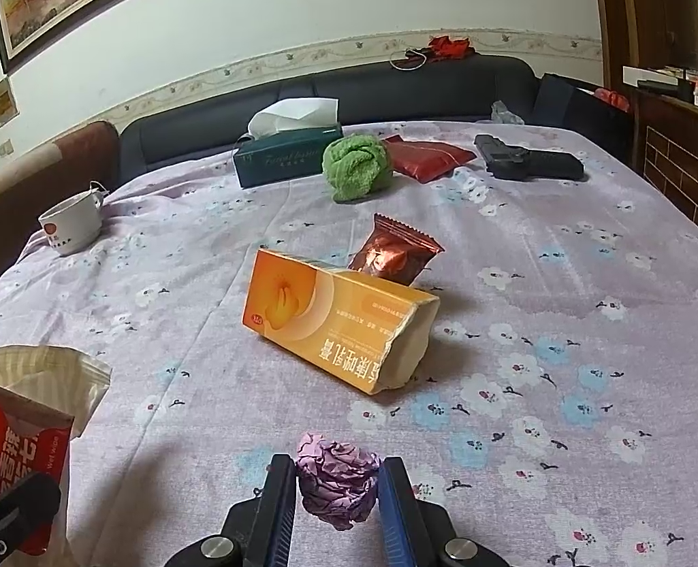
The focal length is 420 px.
farther from camera: pixel (x=18, y=461) or pixel (x=164, y=165)? -> pixel (x=164, y=165)
Q: distance between pixel (x=164, y=165) and pixel (x=7, y=258), in mm? -> 776
Please tell me whether pixel (x=613, y=564) or pixel (x=39, y=390) is farther from the camera. -> pixel (x=39, y=390)
Pixel (x=7, y=258) or pixel (x=323, y=553): which one is nearer the camera? -> pixel (x=323, y=553)
For this image, determine the depth of pixel (x=67, y=223). Answer in mm. -> 459
